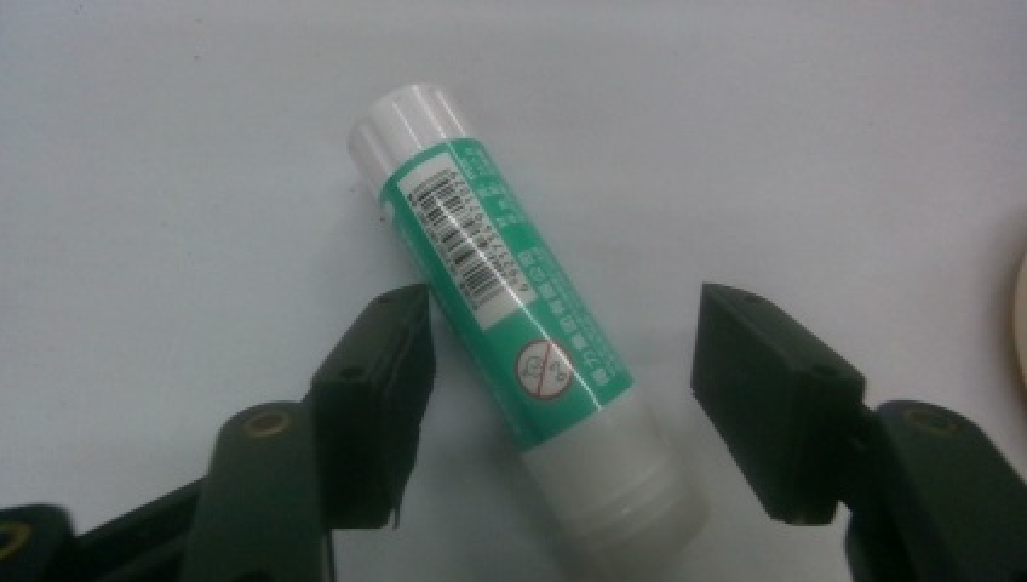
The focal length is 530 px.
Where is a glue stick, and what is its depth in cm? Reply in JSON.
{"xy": [604, 466], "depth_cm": 8.6}
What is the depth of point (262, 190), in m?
0.119
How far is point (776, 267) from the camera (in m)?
0.124
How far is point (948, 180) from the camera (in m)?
0.134
